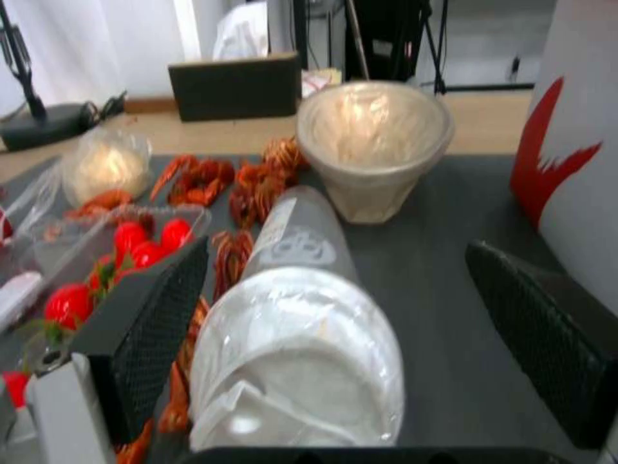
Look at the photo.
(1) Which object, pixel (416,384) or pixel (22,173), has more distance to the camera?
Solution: It would be pixel (22,173).
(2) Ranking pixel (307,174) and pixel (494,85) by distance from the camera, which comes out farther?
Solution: That would be pixel (494,85).
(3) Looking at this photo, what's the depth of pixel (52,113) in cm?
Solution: Maybe 62.8 cm.
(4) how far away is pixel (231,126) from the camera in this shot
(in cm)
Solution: The depth is 57.3 cm.
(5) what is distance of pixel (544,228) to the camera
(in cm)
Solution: 26.5 cm, roughly.
